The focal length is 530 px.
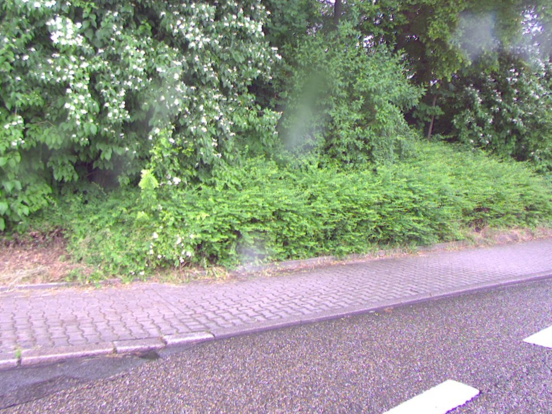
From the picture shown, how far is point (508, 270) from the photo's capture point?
8192 mm

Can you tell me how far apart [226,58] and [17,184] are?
3694 mm

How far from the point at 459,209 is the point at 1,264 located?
784cm

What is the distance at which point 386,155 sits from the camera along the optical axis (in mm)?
9998

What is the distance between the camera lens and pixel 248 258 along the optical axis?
7560 millimetres

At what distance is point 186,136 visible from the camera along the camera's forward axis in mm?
7143

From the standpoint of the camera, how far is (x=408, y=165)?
30.8ft

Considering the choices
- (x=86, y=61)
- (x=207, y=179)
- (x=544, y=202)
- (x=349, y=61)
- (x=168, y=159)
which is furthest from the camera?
(x=544, y=202)

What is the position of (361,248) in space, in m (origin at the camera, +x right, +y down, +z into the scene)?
(1.32, 0.63, 8.69)

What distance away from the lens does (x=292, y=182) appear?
8.50m

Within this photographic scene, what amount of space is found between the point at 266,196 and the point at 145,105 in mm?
2130

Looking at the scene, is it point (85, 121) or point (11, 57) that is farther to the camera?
point (85, 121)

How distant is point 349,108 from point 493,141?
6.32 m

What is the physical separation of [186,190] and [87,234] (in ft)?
4.64

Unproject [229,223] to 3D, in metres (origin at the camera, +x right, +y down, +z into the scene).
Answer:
(-0.63, 0.21, 7.13)

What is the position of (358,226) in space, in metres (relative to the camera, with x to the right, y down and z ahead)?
(1.28, 0.28, 8.72)

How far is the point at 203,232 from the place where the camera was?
687 centimetres

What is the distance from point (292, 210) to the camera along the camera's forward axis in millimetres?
7867

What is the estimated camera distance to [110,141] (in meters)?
6.73

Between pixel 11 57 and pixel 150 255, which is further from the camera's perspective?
pixel 150 255

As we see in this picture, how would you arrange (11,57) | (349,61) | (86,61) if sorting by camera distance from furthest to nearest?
(349,61), (86,61), (11,57)

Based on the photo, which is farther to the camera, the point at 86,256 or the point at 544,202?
the point at 544,202

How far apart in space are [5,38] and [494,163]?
1005 cm
